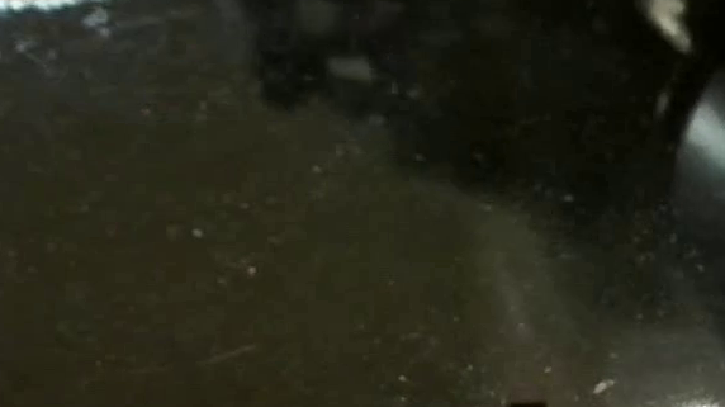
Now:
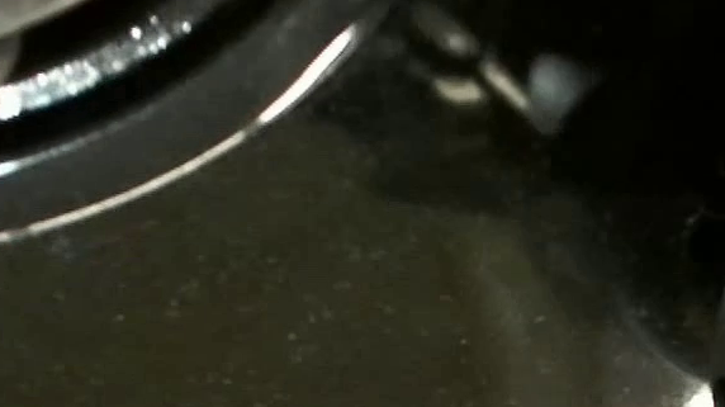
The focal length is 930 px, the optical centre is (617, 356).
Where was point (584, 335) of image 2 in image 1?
[611, 225]
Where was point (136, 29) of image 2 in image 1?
out of view
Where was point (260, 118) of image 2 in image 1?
out of view
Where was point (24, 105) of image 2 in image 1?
out of view
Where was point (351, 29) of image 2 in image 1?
out of view
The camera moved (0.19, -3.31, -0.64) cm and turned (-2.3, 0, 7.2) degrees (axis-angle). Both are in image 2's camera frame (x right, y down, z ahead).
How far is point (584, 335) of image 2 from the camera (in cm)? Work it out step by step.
Match in image 1: (611, 225)
Lens distortion: small
With the camera's turn undone = (611, 225) rotated by (2.3, 0, -7.2) degrees = (592, 189)
Parallax in y = 189 - 335 = -146 px
Pixels from centre = 189 - 356 = -167 px
Depth = (focal length * move down - pixels from centre * move ahead) / parallax = (930 * (-3.31) - (-167) * (-0.64)) / (-146) = (-3078.3 - 106.88) / (-146) = -3185.18 / (-146) = 21.8 cm
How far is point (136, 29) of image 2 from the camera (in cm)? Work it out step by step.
Match in image 1: out of view, so can't triangulate
Depth by eye ~ 14.7 cm
